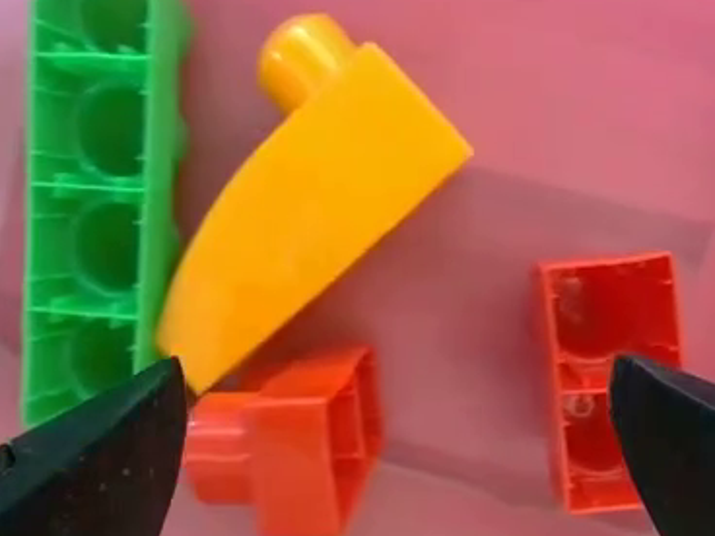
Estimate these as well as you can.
**After a quarter turn clockwise of the image, which of the orange curved block at 364,150 or the red plastic block at 286,437 lies closer to the right edge? Return JSON.**
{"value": "the orange curved block"}

**If you cropped rows off the bottom of the photo one at a time, which of the red plastic block at 286,437 or the orange curved block at 364,150 would disappear first? Return JSON.**
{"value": "the red plastic block"}

**Moving sideways, through which edge could the pink tray at 626,76 leave the frame after the shorter trip: right or left? Return JSON.**
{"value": "right"}

**If you faced the camera, which of your ears, right or left, would be nearer to the pink tray at 626,76? Return JSON.**
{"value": "left"}

